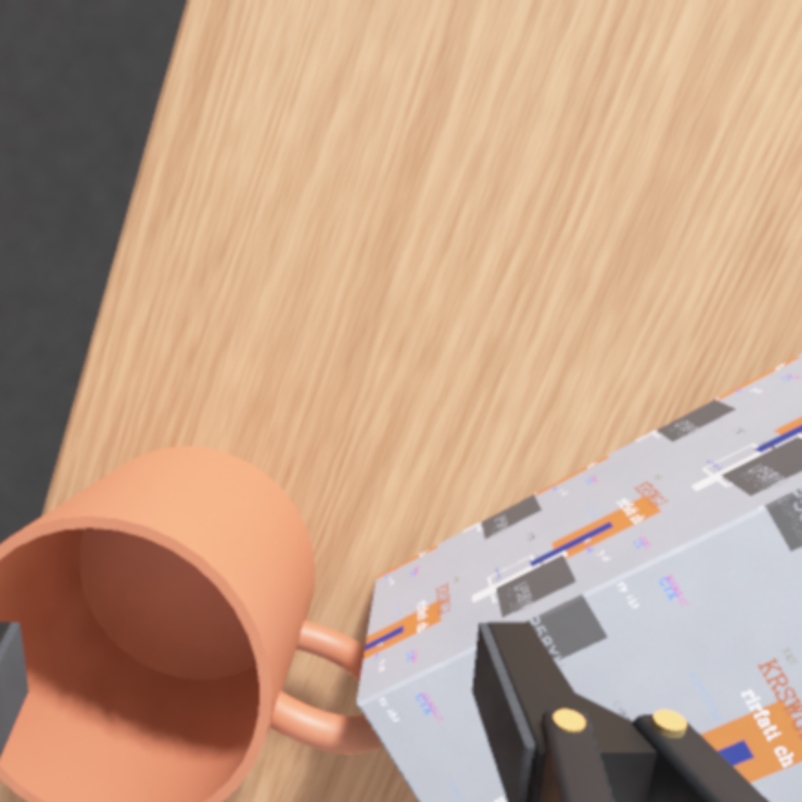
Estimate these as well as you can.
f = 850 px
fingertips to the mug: 16 centimetres
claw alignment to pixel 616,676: 8 centimetres right, then 3 centimetres down
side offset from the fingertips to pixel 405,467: 5 centimetres right
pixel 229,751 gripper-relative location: 1 centimetre left, then 8 centimetres down, then 6 centimetres forward
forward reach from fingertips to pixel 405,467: 13 centimetres
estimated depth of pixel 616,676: 20 centimetres
